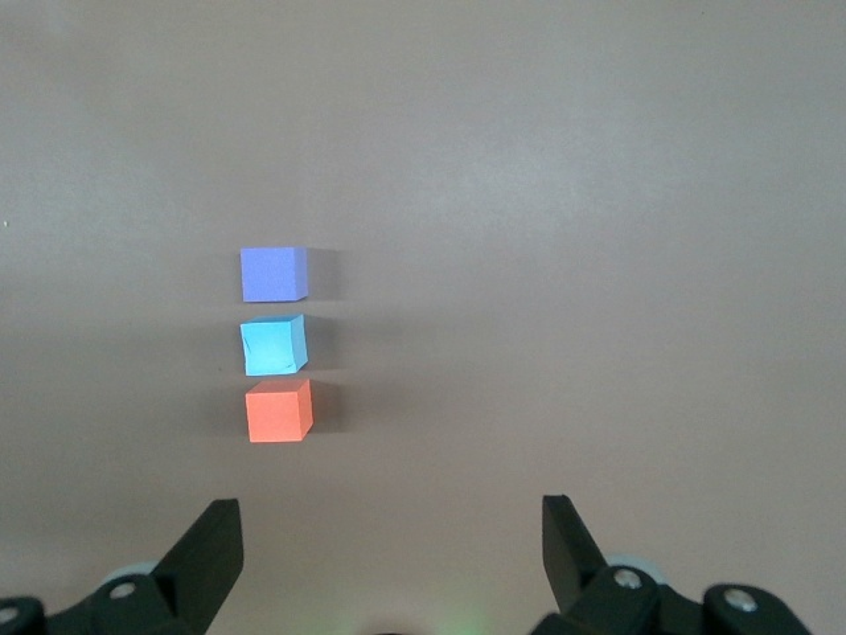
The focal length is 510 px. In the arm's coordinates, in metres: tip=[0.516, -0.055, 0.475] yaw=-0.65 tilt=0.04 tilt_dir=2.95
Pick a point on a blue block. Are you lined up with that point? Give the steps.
Blue block: pixel (274, 338)
Where the gripper would land: (429, 315)
Offset right in the image ~ -0.174 m
Offset up in the image ~ -0.017 m
Image right, in the arm's axes = (cos(yaw), sin(yaw)) = (cos(-0.65), sin(-0.65)) = (0.796, -0.605)
Image up, in the arm's axes = (-sin(yaw), cos(yaw)) = (0.605, 0.796)
Move = offset right * image right + offset up * image up = -0.174 * (0.796, -0.605) + (-0.017) * (0.605, 0.796) = (-0.149, 0.092) m
New position = tip + move = (0.516, -0.055) + (-0.149, 0.092) = (0.367, 0.037) m
Length of the move = sqrt((-0.149)**2 + 0.092**2) = 0.175 m
Lined up (within 0.02 m)? 0.175 >= 0.02, so no
